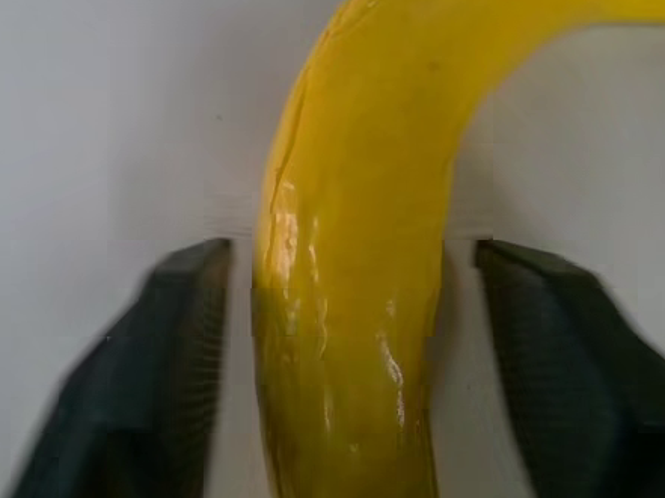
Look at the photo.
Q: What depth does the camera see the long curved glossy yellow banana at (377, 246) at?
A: 3.1 inches.
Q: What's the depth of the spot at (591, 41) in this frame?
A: 4.7 inches.
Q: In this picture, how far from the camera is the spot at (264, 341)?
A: 3.2 inches.
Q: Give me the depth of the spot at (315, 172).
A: 3.1 inches.
